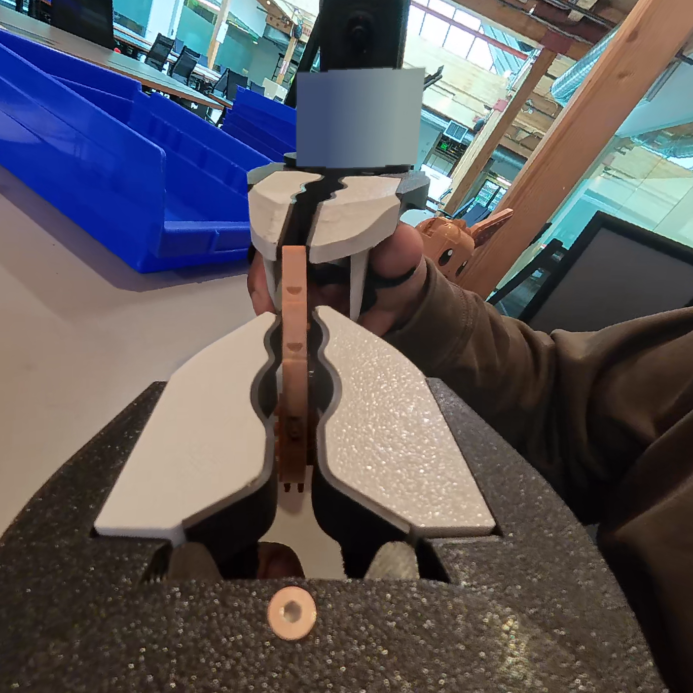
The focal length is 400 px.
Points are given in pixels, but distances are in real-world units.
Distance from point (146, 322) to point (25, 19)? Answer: Somewhere around 2.71 metres.
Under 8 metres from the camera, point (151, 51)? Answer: yes
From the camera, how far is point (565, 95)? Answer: Close to 5.36 metres.
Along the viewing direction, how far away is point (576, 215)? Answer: Close to 4.92 metres.
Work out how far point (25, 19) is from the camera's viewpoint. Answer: About 1.80 metres from the camera.
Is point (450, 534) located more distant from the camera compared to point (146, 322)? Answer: no
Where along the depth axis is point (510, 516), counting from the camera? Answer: Roughly 0.07 metres.
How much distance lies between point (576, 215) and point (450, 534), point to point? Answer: It comes to 5.69 metres.
